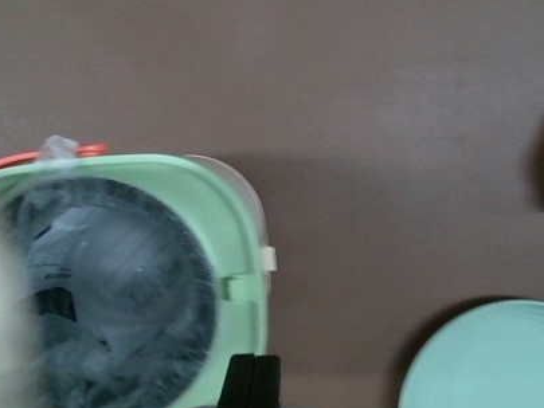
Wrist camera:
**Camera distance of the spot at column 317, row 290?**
~45.4cm

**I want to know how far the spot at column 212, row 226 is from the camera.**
~28.7cm

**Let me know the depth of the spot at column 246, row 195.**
~37.0cm

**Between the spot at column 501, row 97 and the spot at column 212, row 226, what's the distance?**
~28.8cm

